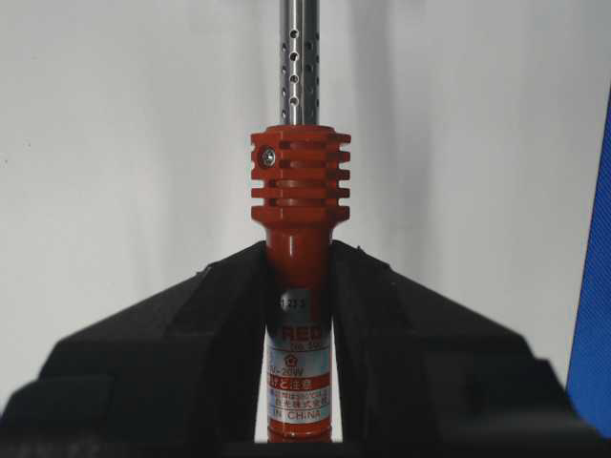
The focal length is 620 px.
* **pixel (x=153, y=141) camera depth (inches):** 7.8
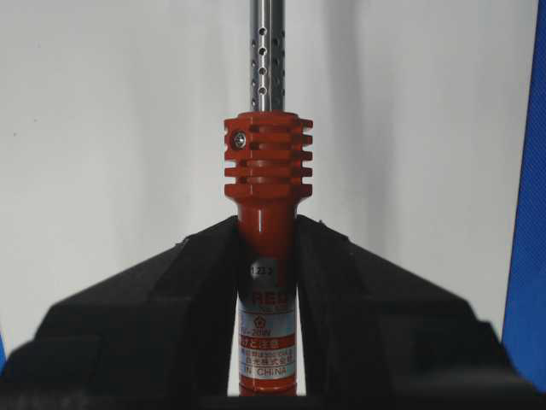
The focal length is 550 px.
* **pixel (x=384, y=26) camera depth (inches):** 8.4
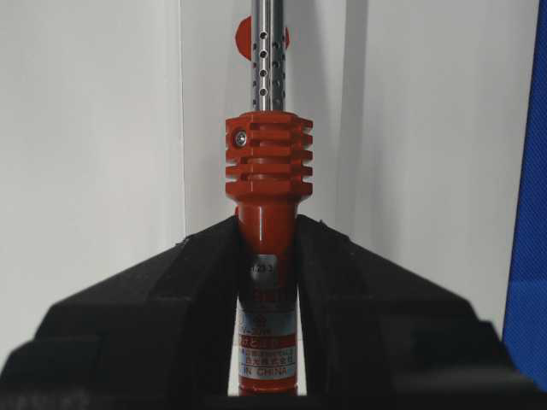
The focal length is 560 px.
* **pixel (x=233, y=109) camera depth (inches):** 8.0
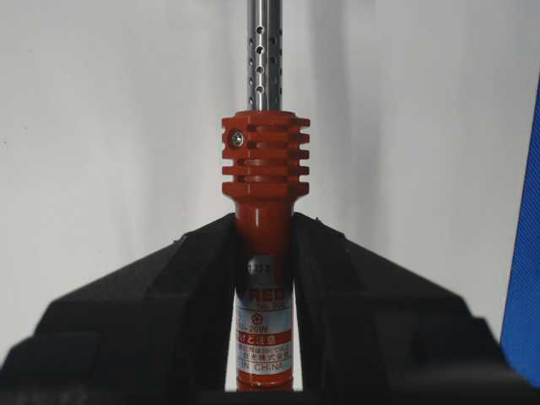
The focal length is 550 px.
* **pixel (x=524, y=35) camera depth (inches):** 8.5
